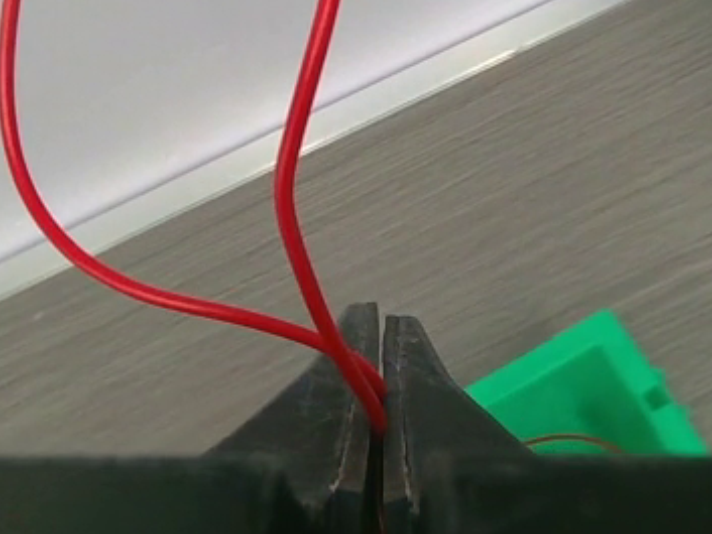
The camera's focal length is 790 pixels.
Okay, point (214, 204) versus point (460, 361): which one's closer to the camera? Point (460, 361)
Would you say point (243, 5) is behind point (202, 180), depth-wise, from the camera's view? No
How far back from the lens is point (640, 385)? Approximately 0.257 m
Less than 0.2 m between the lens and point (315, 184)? No
